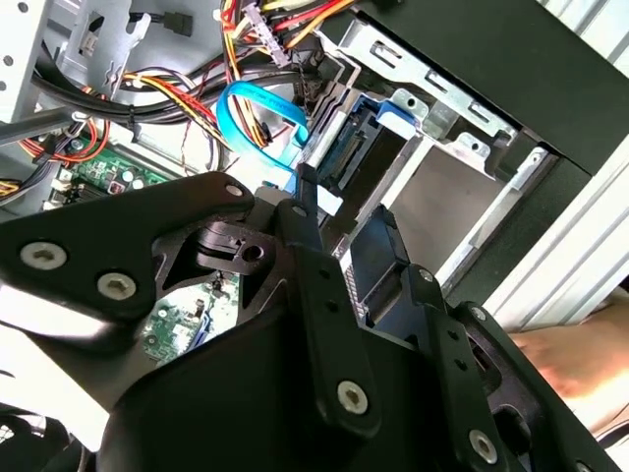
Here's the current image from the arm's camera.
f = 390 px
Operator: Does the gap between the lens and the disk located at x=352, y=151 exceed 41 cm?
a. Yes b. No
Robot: b
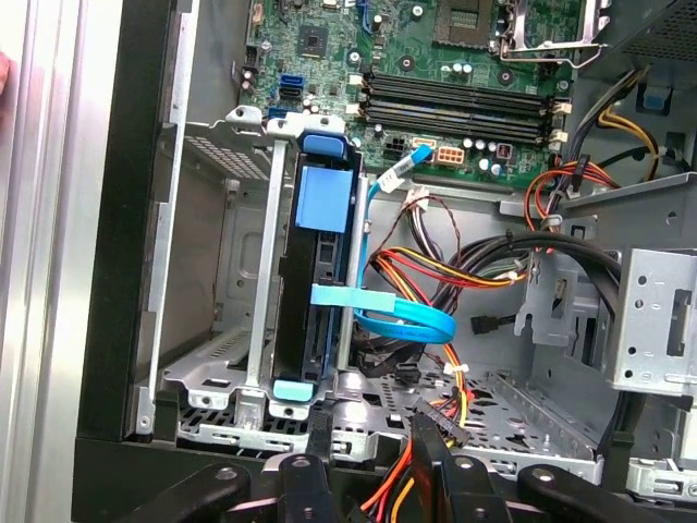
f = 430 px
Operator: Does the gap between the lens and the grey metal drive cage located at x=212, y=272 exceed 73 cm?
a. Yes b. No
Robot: b
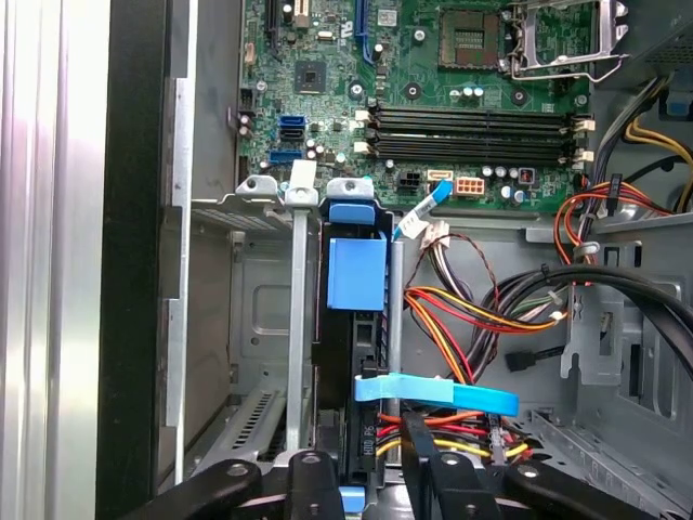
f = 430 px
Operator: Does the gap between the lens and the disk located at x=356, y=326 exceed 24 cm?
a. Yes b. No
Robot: b
